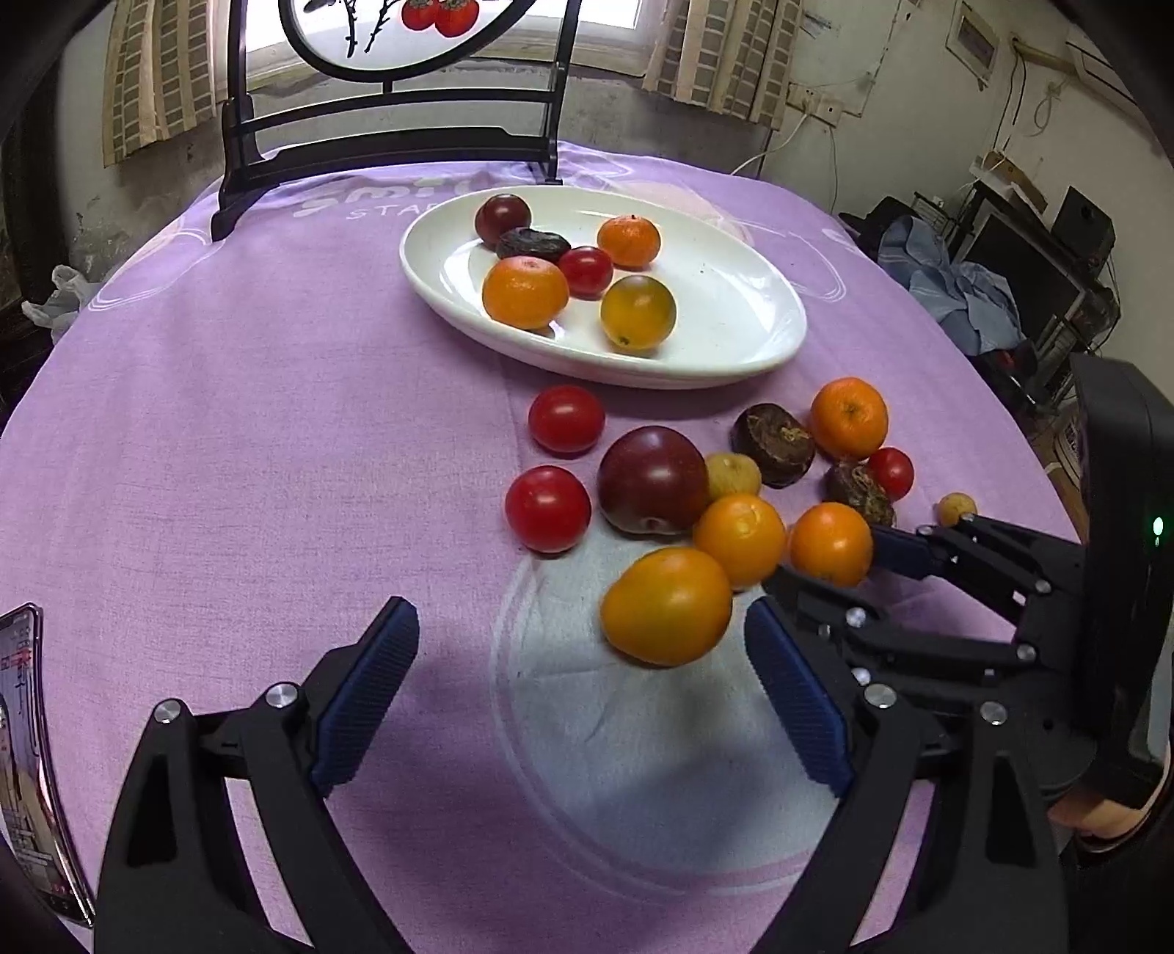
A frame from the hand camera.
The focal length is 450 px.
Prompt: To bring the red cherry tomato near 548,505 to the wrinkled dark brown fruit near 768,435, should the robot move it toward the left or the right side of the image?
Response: Right.

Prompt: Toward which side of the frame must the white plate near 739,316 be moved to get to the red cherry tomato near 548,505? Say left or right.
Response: Left.

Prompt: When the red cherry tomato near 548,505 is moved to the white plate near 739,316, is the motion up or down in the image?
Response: Up.

